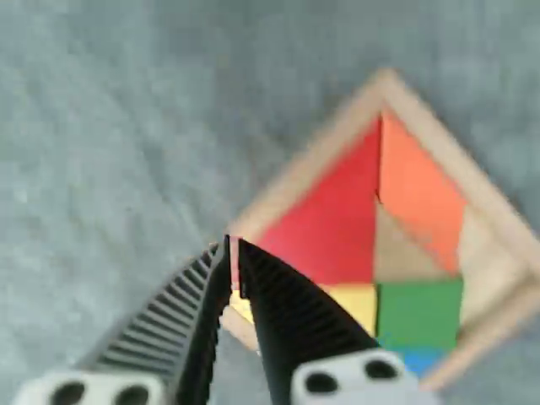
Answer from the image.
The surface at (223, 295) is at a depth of 0.11 m.
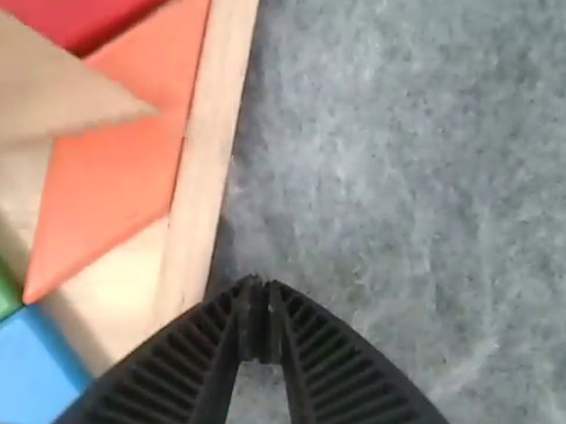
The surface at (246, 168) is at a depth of 0.12 m.
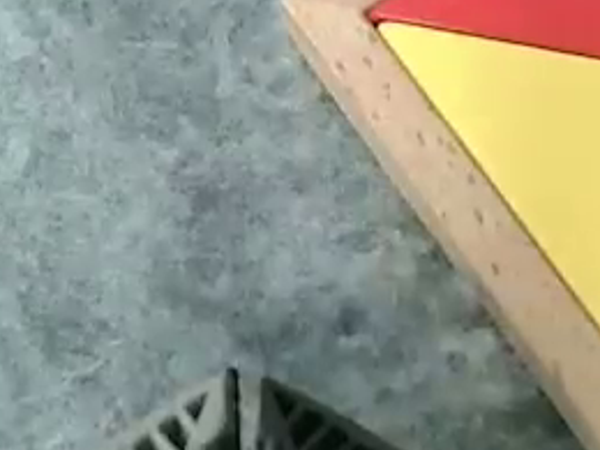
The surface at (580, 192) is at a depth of 0.15 m.
